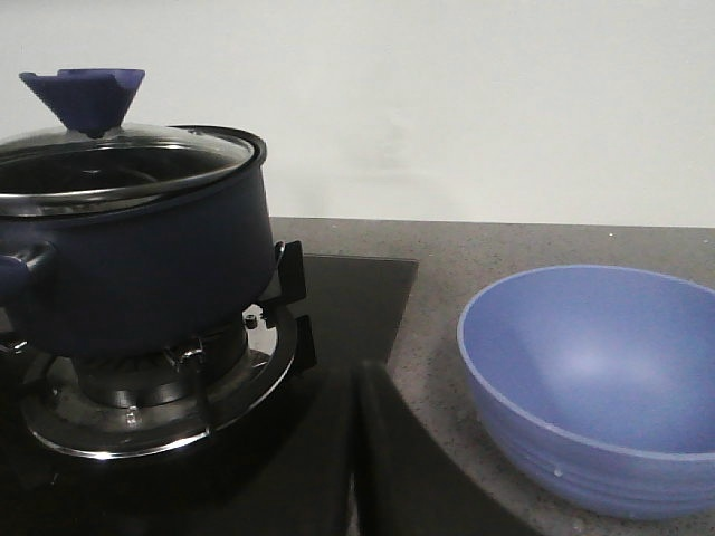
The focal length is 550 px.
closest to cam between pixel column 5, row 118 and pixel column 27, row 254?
Pixel column 27, row 254.

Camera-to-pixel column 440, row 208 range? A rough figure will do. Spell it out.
Twenty-three inches.

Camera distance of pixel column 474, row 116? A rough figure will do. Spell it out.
Twenty-two inches.

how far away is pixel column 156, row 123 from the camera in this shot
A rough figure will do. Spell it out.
Twenty-four inches.

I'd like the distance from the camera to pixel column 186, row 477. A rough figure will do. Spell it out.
Twelve inches.

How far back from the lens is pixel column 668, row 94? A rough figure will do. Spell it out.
Twenty inches.

